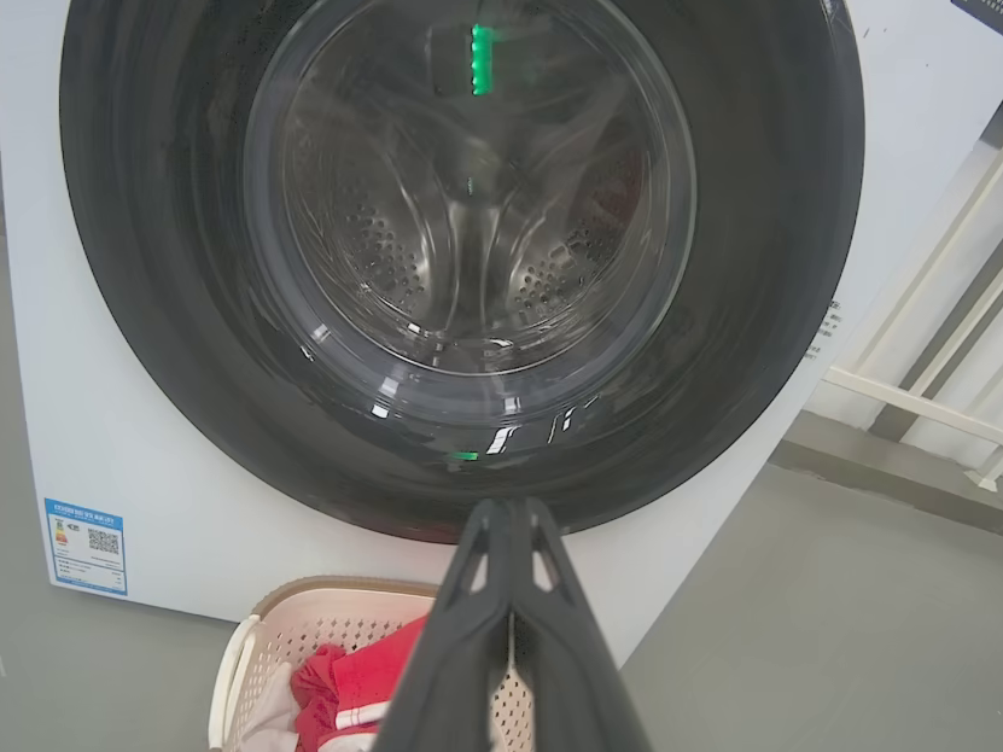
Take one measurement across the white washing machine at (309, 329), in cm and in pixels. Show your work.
Actual size ~ 62.9 cm
Edge pixels: (17, 329), (847, 329)
Apparent size = 847 - 17 = 830 px
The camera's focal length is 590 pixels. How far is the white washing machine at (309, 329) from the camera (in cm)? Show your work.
Distance from the camera = focal length * actual size / apparent size = 590 * 62.9 / 830 = 44.7 cm
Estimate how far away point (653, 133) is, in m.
0.38
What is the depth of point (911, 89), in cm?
35.8
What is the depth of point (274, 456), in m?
0.45
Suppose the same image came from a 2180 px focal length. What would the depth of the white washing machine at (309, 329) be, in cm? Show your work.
Distance from the camera = focal length * actual size / apparent size = 2180 * 62.9 / 830 = 165.2 cm
